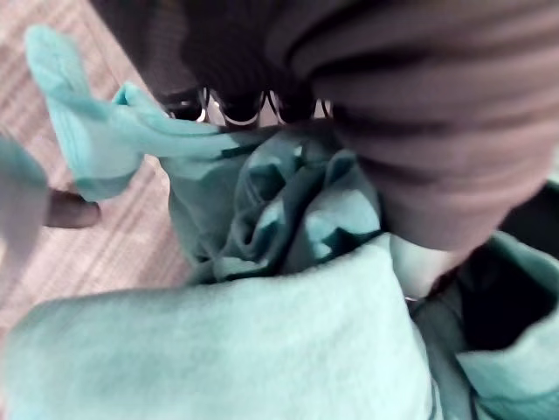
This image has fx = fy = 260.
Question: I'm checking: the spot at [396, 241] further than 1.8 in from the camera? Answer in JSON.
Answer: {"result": true}

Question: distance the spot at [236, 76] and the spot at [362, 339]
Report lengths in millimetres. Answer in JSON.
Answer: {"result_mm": 69}

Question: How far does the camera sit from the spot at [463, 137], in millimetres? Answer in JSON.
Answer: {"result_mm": 48}

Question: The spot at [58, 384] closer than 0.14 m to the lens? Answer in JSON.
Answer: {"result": true}

